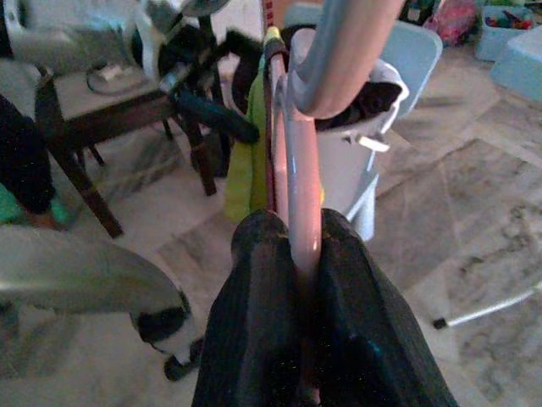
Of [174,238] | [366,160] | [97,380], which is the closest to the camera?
[366,160]

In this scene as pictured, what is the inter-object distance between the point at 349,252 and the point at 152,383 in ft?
3.299

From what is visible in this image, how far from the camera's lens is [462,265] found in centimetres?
101.3

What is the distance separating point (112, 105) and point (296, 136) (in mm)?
981

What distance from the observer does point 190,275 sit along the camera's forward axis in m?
1.071

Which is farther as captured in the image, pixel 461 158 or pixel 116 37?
pixel 461 158

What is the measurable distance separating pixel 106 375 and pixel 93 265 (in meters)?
0.628

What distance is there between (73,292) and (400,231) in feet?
3.115

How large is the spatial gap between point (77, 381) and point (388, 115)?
1.019 metres

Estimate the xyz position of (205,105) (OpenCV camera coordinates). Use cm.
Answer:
(-5.1, -7.3, 26.5)

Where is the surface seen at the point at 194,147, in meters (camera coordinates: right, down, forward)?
(-0.255, -0.169, 1.130)

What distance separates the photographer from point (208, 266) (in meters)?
1.085

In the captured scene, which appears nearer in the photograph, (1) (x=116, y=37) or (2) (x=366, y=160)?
(1) (x=116, y=37)

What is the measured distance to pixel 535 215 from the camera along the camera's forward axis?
1.097 m

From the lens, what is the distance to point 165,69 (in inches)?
10.59

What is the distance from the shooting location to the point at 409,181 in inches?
48.41

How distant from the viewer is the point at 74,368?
930mm

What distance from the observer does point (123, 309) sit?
1.716 feet

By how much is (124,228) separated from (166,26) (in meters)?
1.081

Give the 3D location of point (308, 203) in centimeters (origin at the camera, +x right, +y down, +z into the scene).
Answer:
(0.8, 0.1, 7.0)

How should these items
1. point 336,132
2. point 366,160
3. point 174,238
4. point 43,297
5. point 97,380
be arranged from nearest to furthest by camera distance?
point 43,297, point 336,132, point 366,160, point 97,380, point 174,238

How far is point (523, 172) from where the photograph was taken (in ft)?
3.976
